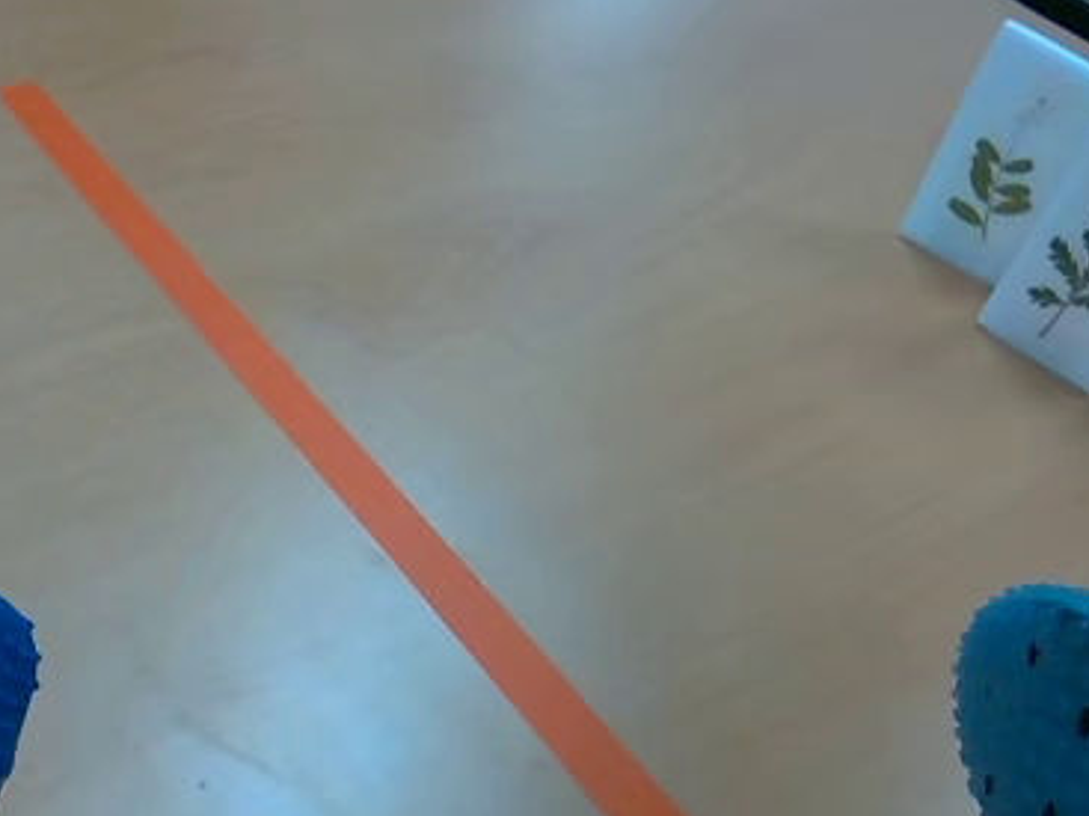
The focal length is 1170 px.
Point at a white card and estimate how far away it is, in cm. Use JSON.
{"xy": [1037, 99], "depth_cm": 45.2}
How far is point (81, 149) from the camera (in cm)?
47.4
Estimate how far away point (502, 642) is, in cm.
35.1
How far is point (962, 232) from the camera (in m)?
0.498
